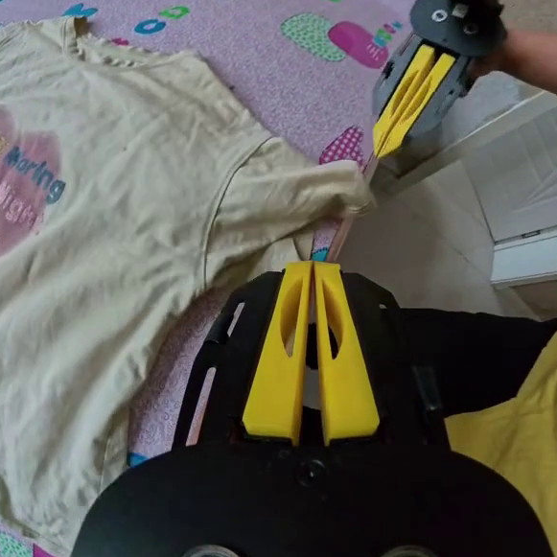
### ok so the spot at x=438, y=80 and the spot at x=352, y=325, which one is further away from the camera in this shot
the spot at x=438, y=80

### ok so the spot at x=226, y=214 and the spot at x=243, y=336, which one is further away from the camera in this shot
the spot at x=226, y=214

### ok so the spot at x=127, y=423 and the spot at x=456, y=304, which one is further away from the camera in this shot
the spot at x=456, y=304

### How far from the spot at x=226, y=214 is the spot at x=438, y=80? Report lengths in millimeters. Roughly is fine.
approximately 198 mm

